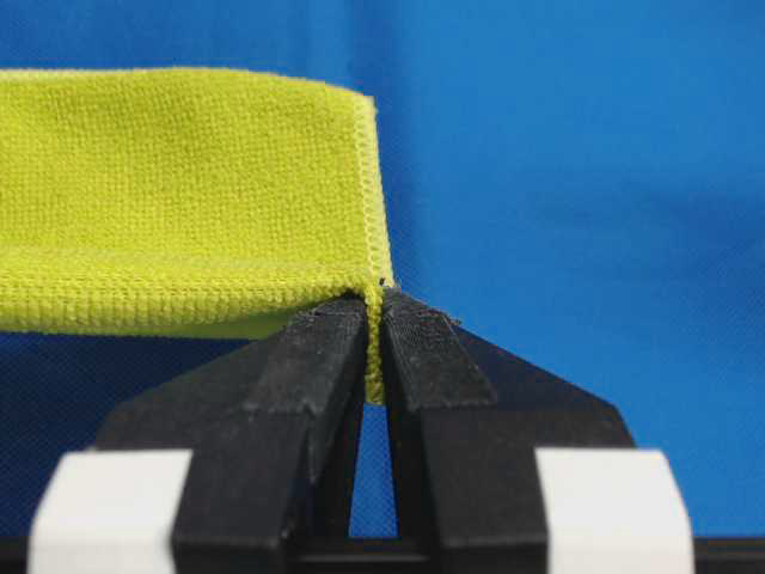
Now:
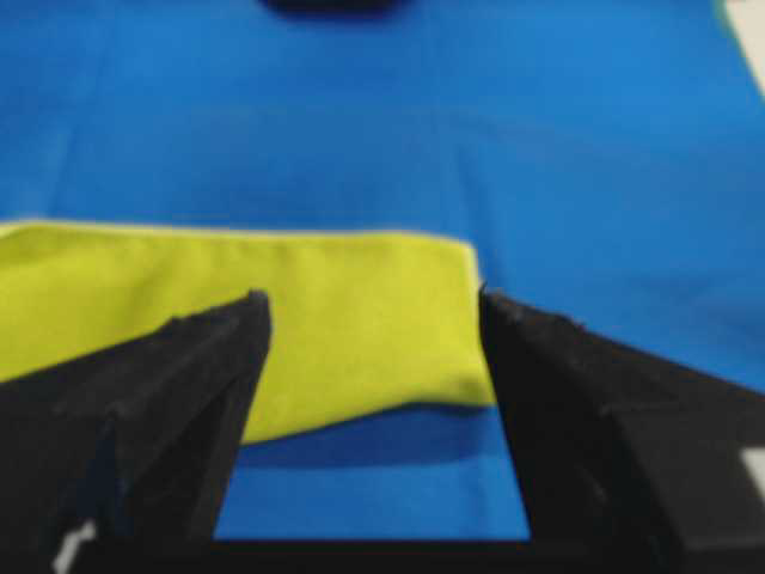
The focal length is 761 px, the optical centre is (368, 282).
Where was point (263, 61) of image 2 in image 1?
out of view
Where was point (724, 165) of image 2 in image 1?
out of view
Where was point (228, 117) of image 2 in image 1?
out of view
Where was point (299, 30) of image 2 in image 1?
out of view
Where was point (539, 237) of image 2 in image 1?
[483, 100]
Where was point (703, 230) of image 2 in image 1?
out of view
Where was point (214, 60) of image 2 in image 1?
out of view
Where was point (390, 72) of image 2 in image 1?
out of view
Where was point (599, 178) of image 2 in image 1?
out of view
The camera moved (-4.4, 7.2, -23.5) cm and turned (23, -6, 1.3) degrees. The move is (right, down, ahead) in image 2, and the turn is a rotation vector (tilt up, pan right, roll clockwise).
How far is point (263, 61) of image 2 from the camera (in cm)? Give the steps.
Same point in image 1: out of view, so can't triangulate
Depth by eye ≈ 62.0 cm
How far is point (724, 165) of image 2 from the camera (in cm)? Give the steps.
Same point in image 1: out of view, so can't triangulate
Depth by eye ≈ 54.1 cm
